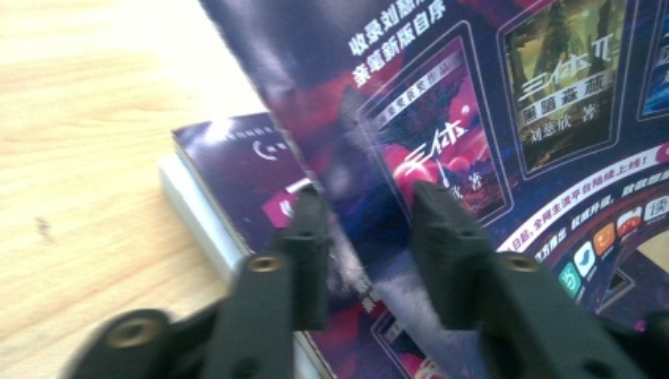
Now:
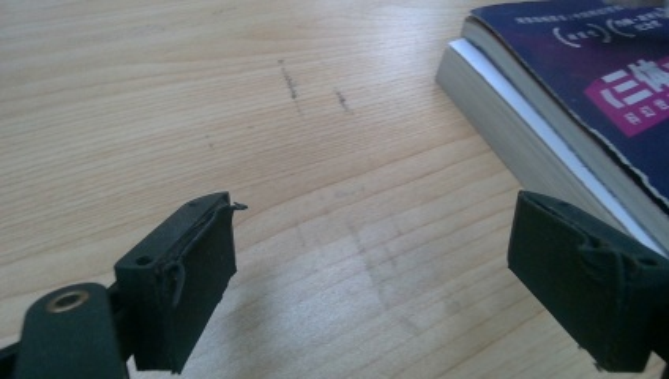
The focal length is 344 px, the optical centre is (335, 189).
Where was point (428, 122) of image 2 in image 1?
[143, 239]
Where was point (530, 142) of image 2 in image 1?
[219, 260]
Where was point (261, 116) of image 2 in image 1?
out of view
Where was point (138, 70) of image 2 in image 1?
out of view
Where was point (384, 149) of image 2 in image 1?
[83, 280]
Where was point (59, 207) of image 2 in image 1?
out of view
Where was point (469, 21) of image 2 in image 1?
[174, 140]
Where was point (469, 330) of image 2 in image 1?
out of view
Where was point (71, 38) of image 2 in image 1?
out of view
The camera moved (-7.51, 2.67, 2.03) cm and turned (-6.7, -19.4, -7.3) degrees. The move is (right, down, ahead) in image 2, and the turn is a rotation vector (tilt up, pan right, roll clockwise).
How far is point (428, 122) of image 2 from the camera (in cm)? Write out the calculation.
In image 1: (143, 239)
Lens distortion: small
Without the rotation = (143, 239) rotated by (6.7, 19.4, 7.3) degrees = (275, 180)
Parallax in x = 275 - 428 = -153 px
Pixels from centre = 275 - 335 = -60 px
Depth = (focal length · move right - pixels from centre · move ahead) / parallax = (344 · (-7.51) - (-60) · 2.03) / (-153) = (-2583.44 - (-121.8)) / (-153) = -2461.64 / (-153) = 16.1 cm
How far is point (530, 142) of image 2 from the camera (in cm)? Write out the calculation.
In image 1: (219, 260)
Lens distortion: small
Without the rotation = (219, 260) rotated by (6.7, 19.4, 7.3) degrees = (335, 209)
Parallax in x = 335 - 530 = -195 px
Pixels from centre = 335 - 335 = 0 px
Depth = (focal length · move right - pixels from centre · move ahead) / parallax = (344 · (-7.51) - 0 · 2.03) / (-195) = (-2583.44 - 0) / (-195) = -2583.44 / (-195) = 13.2 cm
